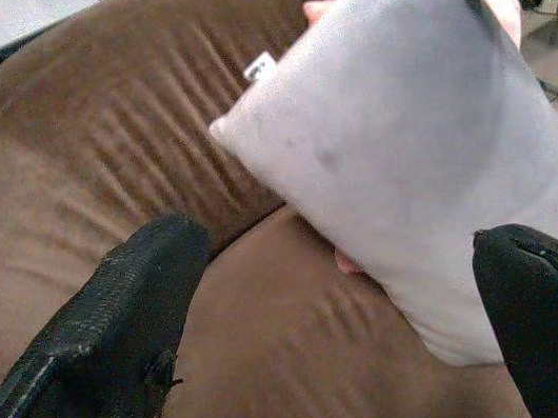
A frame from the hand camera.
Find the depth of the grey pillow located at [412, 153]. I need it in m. Roughly 0.336 meters
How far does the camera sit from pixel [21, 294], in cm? Roughly 46.6 centimeters
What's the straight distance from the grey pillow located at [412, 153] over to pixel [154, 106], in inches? Roughly 16.0 inches
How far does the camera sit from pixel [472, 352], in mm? Roughly 445 millimeters
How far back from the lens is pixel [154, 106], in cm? Roughly 61.0 centimeters
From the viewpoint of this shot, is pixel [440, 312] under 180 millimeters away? No
